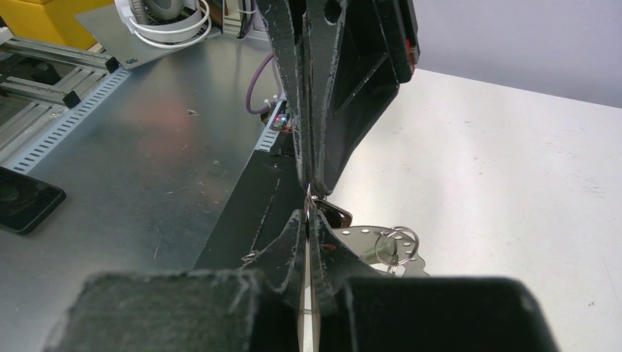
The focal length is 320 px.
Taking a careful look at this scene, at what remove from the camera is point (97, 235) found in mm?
451

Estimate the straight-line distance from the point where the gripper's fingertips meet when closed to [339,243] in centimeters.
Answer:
5.0

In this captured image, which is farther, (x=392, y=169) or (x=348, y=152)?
(x=392, y=169)

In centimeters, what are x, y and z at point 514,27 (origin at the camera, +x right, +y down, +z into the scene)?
(43.4, -32.3, 67.0)

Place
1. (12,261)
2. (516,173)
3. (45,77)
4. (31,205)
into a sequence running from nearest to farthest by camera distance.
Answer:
(12,261)
(31,205)
(516,173)
(45,77)

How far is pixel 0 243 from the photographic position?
17.16 inches

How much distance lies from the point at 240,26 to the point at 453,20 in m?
0.498

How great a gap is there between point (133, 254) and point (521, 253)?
0.559m

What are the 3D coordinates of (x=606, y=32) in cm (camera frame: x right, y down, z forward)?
(59.4, -29.5, 63.5)

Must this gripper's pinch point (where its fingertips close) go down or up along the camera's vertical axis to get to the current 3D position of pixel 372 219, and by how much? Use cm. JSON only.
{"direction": "down", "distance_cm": 4.5}

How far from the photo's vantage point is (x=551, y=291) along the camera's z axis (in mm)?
432

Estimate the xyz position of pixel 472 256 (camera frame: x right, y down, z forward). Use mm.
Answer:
(234, 113, 460)

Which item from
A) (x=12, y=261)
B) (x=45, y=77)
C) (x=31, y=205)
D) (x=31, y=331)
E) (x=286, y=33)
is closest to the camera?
(x=286, y=33)

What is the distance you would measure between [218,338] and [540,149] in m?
0.729

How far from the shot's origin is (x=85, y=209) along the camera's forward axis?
47.5 cm

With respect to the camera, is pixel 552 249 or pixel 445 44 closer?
pixel 552 249

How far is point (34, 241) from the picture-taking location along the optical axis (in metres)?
0.440

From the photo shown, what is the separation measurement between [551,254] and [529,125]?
0.295 metres

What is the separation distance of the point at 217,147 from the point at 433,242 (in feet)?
1.283

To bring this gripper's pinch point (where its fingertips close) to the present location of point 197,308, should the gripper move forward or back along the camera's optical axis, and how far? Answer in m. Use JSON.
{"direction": "back", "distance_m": 0.119}

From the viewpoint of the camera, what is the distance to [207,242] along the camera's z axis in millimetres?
451

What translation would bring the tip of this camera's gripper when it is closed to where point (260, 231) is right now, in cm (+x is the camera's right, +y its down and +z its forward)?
(-7.4, 6.0, 32.0)

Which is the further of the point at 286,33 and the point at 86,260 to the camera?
the point at 86,260

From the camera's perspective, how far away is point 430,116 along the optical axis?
25.31 inches

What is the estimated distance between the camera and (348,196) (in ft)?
1.680

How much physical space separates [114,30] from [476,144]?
848mm

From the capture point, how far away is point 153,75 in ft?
2.239
